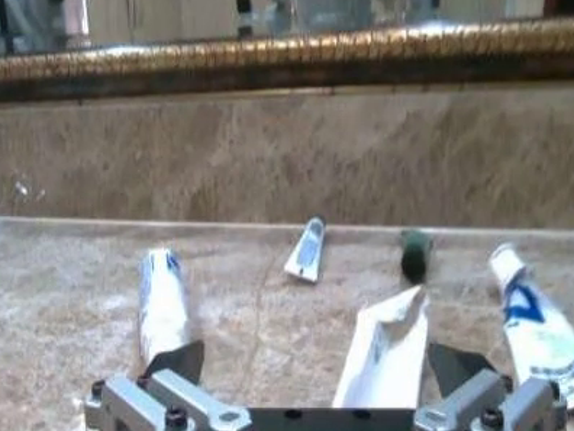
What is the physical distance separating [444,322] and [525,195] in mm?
217

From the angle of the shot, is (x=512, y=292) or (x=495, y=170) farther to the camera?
(x=495, y=170)

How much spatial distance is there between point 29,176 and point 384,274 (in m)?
0.52

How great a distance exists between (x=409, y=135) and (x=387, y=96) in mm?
43

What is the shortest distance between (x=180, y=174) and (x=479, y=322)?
398mm

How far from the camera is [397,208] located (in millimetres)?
573

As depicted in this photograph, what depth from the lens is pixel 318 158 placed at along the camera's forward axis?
1.913ft

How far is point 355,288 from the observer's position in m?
0.46

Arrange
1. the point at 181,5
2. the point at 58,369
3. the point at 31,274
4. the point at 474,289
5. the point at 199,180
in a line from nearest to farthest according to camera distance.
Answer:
1. the point at 58,369
2. the point at 474,289
3. the point at 31,274
4. the point at 199,180
5. the point at 181,5

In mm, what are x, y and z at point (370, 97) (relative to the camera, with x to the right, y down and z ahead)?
(98, -104, 555)

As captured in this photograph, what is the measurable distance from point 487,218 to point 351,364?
0.30 m

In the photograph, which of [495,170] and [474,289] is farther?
[495,170]

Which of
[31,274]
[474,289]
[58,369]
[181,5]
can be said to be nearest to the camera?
[58,369]

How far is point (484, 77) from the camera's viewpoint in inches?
20.54

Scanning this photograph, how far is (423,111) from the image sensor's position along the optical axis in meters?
0.54

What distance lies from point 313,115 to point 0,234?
45.0 centimetres

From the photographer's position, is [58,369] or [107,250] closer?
[58,369]

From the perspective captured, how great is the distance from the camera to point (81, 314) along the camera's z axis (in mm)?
451

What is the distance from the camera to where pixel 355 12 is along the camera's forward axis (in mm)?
1361

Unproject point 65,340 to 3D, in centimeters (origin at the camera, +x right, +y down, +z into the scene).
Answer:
(-19.2, 8.1, 41.3)

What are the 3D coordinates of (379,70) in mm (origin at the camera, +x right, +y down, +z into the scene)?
(106, -126, 543)

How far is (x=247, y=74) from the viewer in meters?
0.58

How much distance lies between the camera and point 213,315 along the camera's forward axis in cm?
43.5
